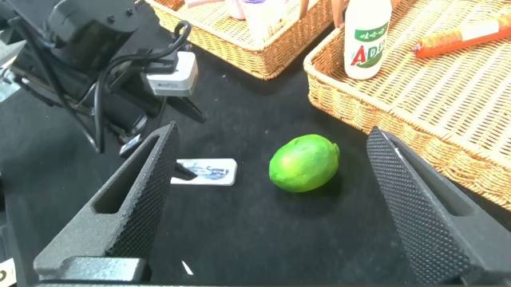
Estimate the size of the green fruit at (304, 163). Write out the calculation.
True size: about 7.7 cm
Edge pixels: (270, 163), (338, 163)
Apparent size = 338 - 270 = 68 px
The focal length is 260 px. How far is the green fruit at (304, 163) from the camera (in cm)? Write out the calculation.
Depth = focal length * true size / apparent size = 260 * 7.7 / 68 = 29.4 cm
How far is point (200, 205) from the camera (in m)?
0.354
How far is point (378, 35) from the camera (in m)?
0.313
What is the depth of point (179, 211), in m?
0.358
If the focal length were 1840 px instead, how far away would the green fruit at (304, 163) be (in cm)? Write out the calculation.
Depth = focal length * true size / apparent size = 1840 * 7.7 / 68 = 208.4 cm
